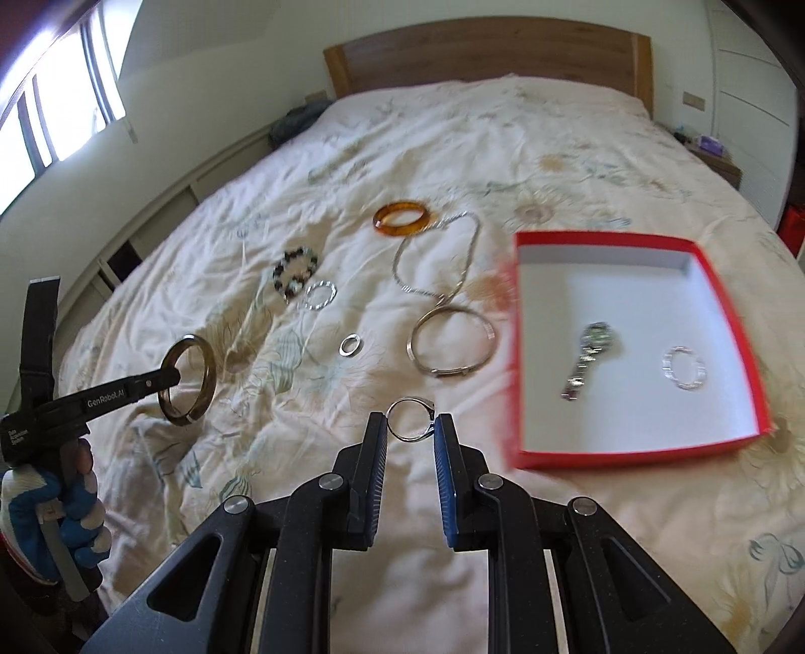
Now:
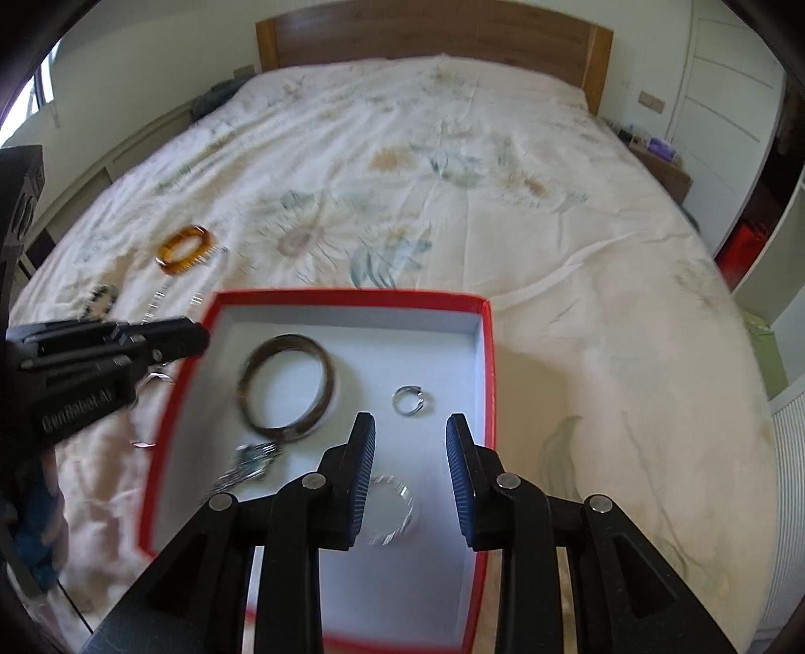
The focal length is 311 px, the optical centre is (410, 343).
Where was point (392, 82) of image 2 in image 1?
[487, 101]
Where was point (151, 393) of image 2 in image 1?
[439, 324]
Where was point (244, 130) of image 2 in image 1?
[370, 139]
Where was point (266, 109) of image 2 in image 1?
[375, 125]
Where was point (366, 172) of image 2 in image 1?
[543, 171]
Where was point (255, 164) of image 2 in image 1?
[427, 161]
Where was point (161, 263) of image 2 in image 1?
[382, 227]
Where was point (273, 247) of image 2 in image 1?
[514, 216]
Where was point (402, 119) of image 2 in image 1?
[530, 133]
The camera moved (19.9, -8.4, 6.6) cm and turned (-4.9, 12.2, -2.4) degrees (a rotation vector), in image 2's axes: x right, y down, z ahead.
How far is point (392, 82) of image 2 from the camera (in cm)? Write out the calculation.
Same point in image 1: (487, 101)
Lens distortion: too large to triangulate
Estimated depth ≈ 75.3 cm
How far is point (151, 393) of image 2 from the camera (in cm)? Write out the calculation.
Same point in image 1: (439, 324)
Lens distortion: too large to triangulate
Estimated depth ≈ 19.8 cm
